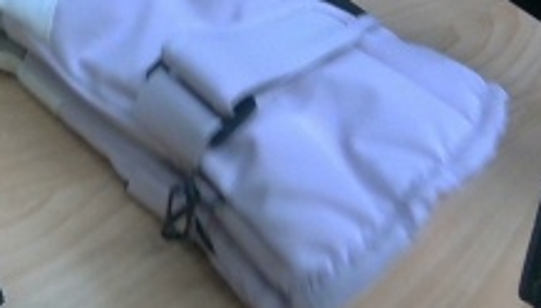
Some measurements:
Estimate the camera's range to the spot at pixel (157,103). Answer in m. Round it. Its depth is about 0.15 meters.
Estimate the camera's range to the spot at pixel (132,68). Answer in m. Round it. Its depth is about 0.16 meters.
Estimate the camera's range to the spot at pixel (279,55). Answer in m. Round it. Its depth is about 0.15 meters.
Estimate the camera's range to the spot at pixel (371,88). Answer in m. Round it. Its depth is about 0.16 meters.
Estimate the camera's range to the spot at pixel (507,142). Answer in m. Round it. Its depth is about 0.30 meters.
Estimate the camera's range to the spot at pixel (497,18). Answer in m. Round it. Its depth is about 0.40 meters.
